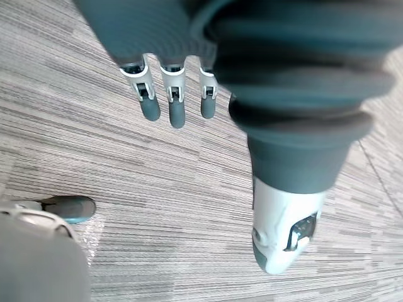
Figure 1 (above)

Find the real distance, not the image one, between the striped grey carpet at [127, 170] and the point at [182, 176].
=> 183 millimetres
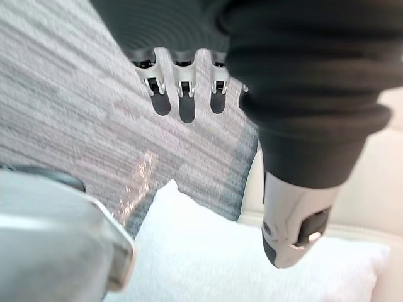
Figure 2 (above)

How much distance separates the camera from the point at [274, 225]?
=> 74 millimetres
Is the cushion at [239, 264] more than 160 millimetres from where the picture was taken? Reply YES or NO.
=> YES
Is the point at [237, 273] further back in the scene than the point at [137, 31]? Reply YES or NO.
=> YES
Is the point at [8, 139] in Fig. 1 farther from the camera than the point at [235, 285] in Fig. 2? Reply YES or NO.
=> YES
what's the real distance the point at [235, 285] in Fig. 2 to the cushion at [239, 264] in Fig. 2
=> 24 millimetres
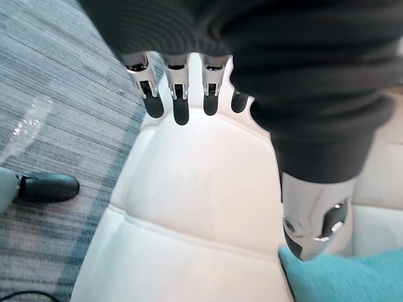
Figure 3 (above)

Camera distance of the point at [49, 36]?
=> 559 millimetres
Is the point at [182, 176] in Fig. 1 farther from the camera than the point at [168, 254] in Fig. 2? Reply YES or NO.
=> YES
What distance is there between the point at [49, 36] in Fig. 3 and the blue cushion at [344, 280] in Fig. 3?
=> 911 millimetres
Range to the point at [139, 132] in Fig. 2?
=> 443 millimetres
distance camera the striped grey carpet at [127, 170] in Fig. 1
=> 578 millimetres
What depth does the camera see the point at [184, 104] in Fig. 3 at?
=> 165 millimetres
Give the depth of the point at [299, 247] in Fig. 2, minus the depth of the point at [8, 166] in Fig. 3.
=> -380 millimetres
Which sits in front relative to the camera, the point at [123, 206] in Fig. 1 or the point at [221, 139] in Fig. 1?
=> the point at [123, 206] in Fig. 1
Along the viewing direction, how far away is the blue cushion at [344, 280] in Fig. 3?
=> 289 millimetres
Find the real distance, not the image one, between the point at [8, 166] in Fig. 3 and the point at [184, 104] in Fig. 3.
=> 546 millimetres
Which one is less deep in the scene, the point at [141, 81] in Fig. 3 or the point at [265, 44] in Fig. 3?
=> the point at [265, 44] in Fig. 3
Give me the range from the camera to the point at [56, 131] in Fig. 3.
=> 519 millimetres
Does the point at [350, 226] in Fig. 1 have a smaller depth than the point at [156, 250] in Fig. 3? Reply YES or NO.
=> NO
